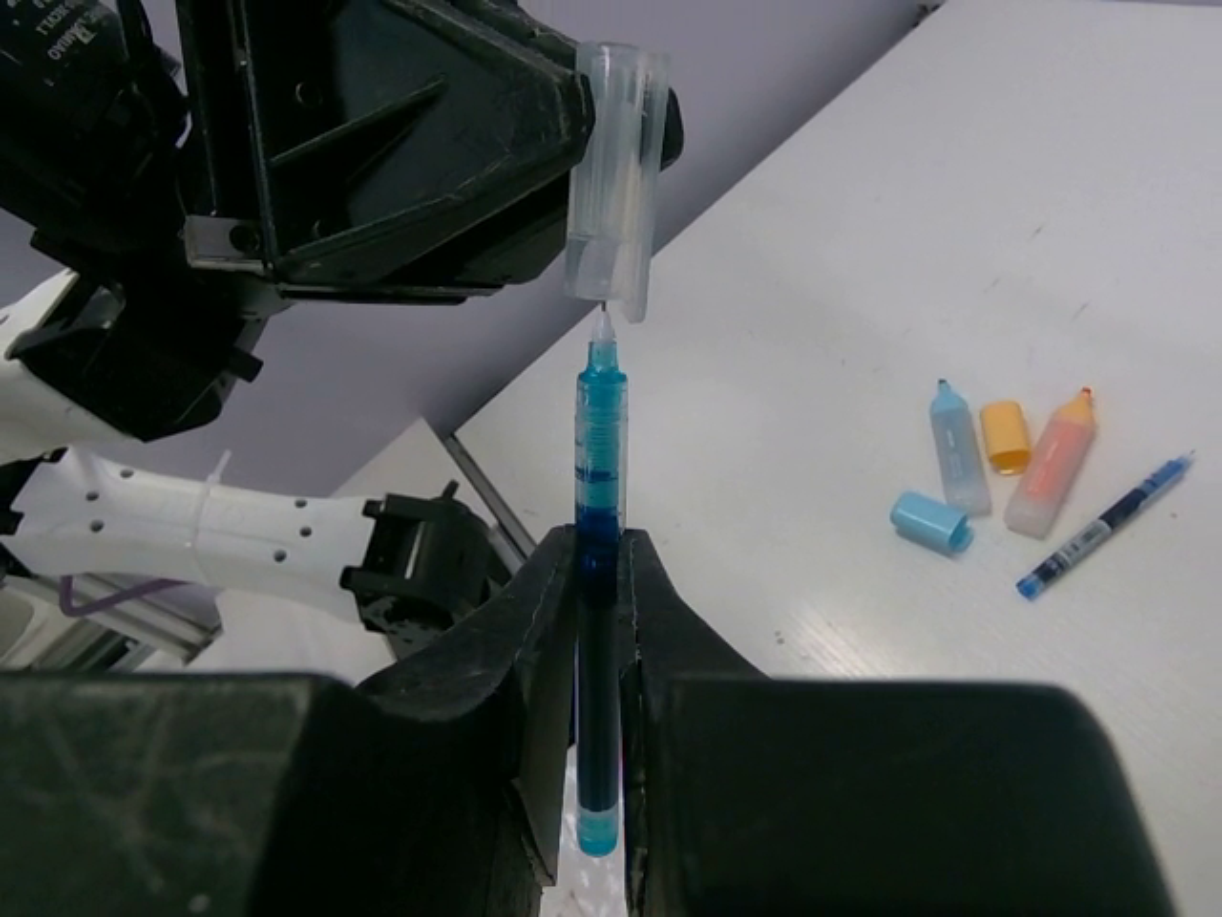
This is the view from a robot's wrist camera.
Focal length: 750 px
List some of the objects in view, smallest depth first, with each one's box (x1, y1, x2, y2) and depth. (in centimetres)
1. orange highlighter: [1004, 388, 1096, 539]; 43.2 cm
2. blue cap: [890, 491, 974, 554]; 43.6 cm
3. orange cap: [980, 401, 1031, 476]; 44.8 cm

